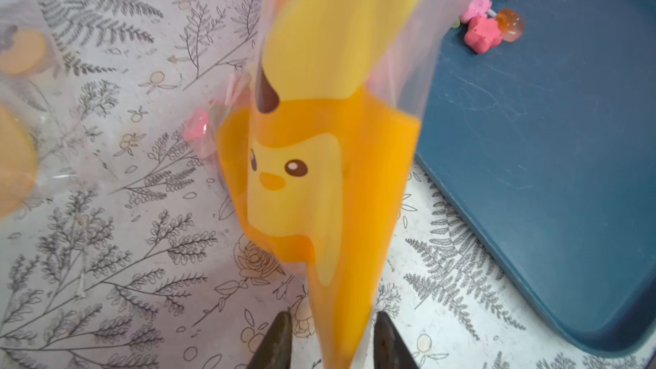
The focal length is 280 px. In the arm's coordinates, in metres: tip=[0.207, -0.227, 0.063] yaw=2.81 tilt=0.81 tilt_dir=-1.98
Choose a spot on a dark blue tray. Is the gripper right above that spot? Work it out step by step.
Dark blue tray: at (579, 149)
Where the gripper would land: (335, 320)
Error right in the image ≈ 0.164 m
Error up in the image ≈ 0.083 m
Image right, in the arm's axes = (cos(yaw), sin(yaw)) = (cos(2.81), sin(2.81)) = (-0.946, 0.326)
Image up, in the arm's axes = (-sin(yaw), cos(yaw)) = (-0.326, -0.946)
Move = error right × image right + error up × image up = 0.164 × (-0.946, 0.326) + 0.083 × (-0.326, -0.946) = (-0.182, -0.025) m
New position = tip + move = (0.207, -0.227) + (-0.182, -0.025) = (0.025, -0.252) m
Length of the move = √((-0.182)² + (-0.025)²) = 0.184 m
Lined up (within 0.02 m)? 0.184 ≥ 0.02, so no
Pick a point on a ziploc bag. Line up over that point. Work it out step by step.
Ziploc bag: at (13, 137)
Where the gripper would land: (335, 320)
Error right in the image ≈ -0.177 m
Error up in the image ≈ 0.082 m
Image right, in the arm's axes = (cos(yaw), sin(yaw)) = (cos(2.81), sin(2.81)) = (-0.946, 0.326)
Image up, in the arm's axes = (-sin(yaw), cos(yaw)) = (-0.326, -0.946)
Move = error right × image right + error up × image up = -0.177 × (-0.946, 0.326) + 0.082 × (-0.326, -0.946) = (0.141, -0.135) m
New position = tip + move = (0.207, -0.227) + (0.141, -0.135) = (0.348, -0.362) m
Length of the move = √(0.141² + (-0.135)²) = 0.195 m
Lined up to begin with (within 0.02 m)? 0.195 ≥ 0.02, so no
